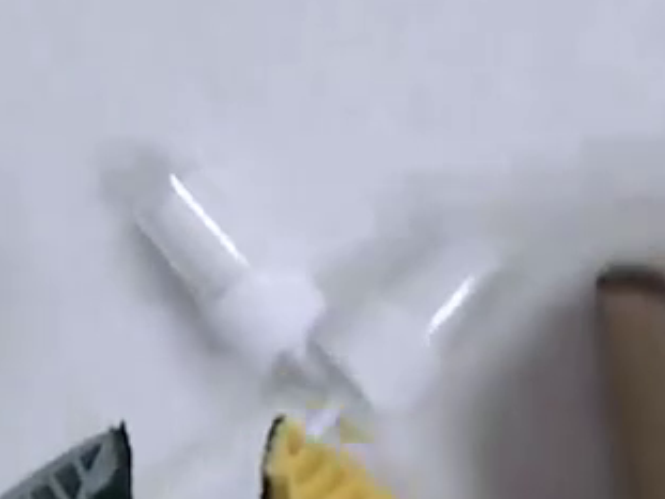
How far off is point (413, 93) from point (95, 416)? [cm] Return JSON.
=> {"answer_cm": 10.5}
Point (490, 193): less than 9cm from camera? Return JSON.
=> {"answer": false}
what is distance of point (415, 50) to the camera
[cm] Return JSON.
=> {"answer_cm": 22.6}
